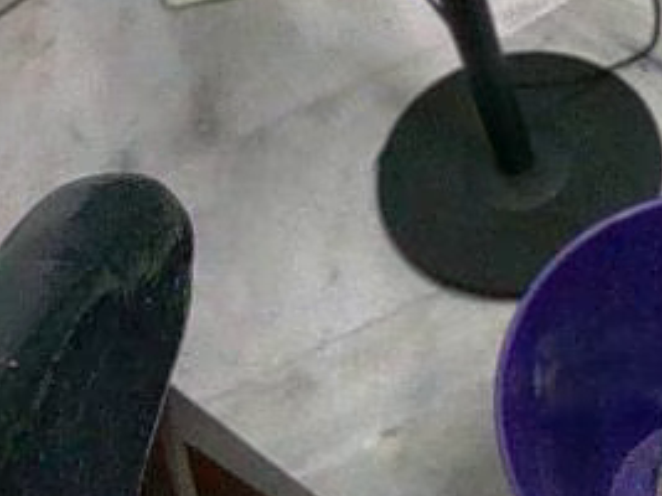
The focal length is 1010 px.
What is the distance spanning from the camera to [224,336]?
1030 millimetres

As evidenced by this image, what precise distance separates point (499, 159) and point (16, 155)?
589mm

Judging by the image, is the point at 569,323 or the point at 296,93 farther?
the point at 296,93

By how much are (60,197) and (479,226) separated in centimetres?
89.9

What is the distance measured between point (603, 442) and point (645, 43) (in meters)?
0.455

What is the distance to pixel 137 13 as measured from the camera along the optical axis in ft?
4.222

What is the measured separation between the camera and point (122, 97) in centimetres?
122.4

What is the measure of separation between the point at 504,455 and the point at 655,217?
18.3 cm

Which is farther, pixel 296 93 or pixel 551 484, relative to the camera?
pixel 296 93

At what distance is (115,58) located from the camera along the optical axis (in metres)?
1.258

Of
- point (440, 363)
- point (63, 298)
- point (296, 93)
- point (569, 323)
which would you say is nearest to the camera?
point (63, 298)

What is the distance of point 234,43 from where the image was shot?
3.983ft

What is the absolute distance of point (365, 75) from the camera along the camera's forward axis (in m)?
1.133

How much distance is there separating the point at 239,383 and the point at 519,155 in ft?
1.143

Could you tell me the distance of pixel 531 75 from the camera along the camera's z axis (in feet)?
3.389

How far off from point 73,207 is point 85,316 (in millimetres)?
17

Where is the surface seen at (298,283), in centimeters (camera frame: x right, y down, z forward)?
(-3.1, 3.5, 103.3)

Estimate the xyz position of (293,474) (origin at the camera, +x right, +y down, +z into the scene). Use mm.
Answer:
(-32, 206, 944)

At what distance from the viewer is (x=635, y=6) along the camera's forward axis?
1.064 metres

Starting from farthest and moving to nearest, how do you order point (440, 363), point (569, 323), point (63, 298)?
point (440, 363) → point (569, 323) → point (63, 298)

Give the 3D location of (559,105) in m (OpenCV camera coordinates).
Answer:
(0.232, -0.145, 1.007)

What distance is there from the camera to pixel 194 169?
1141 mm
